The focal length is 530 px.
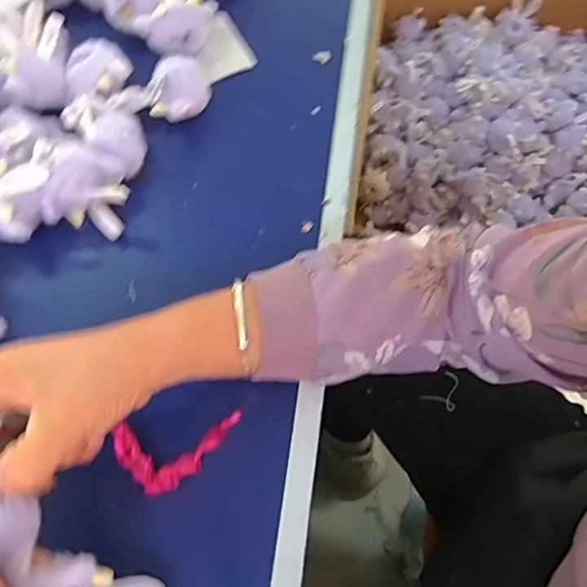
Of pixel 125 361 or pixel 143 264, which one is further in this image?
pixel 143 264

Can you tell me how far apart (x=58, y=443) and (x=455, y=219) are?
851mm

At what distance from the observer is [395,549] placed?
0.84 metres

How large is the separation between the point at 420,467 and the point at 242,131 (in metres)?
0.37

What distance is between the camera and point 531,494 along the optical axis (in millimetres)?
433

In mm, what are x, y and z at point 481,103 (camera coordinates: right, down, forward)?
(337, -340, 957)

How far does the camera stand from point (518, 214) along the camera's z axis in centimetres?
96.1

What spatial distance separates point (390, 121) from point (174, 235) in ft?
2.28

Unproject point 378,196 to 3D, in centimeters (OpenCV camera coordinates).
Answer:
(16.6, -18.8, 103.8)

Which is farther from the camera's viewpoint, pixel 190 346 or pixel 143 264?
pixel 143 264

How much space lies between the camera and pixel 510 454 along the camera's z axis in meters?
0.48

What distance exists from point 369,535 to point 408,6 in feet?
3.25

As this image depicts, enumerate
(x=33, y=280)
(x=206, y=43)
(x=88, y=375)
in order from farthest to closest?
(x=206, y=43), (x=33, y=280), (x=88, y=375)

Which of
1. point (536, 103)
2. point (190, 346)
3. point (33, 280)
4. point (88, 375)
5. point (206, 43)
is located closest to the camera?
point (88, 375)

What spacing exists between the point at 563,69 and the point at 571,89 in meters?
0.06

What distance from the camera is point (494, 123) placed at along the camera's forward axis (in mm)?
947

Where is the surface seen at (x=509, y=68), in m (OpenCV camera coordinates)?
(0.410, -0.428, 1.012)

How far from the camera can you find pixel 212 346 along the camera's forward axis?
1.100 feet

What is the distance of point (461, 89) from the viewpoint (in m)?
0.95

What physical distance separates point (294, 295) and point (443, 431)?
0.790 feet

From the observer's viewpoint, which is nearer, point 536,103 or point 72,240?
point 72,240

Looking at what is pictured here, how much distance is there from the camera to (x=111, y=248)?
0.44 meters

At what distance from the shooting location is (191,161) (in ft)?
1.58
